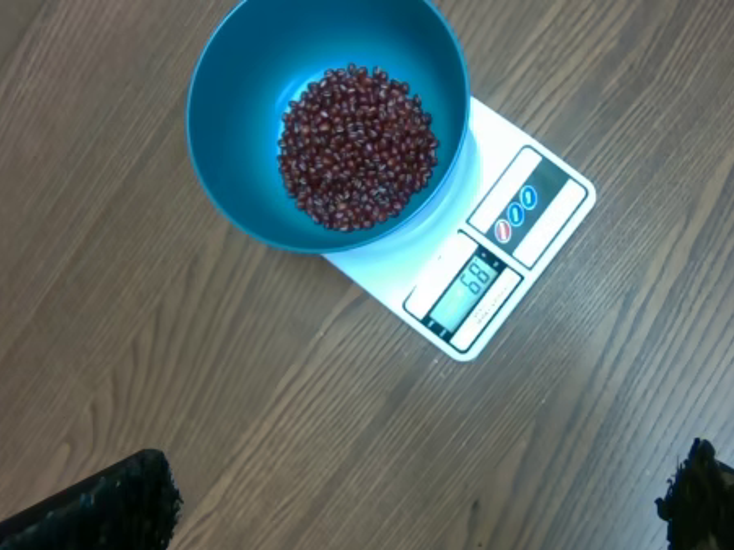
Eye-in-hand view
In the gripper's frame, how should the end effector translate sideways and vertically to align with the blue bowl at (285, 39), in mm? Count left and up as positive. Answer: (95, 70)
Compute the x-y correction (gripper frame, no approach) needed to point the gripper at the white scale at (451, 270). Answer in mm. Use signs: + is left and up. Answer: (-13, -74)
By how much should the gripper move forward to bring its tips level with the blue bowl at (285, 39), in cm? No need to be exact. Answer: 31
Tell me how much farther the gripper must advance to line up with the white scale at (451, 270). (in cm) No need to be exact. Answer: 26
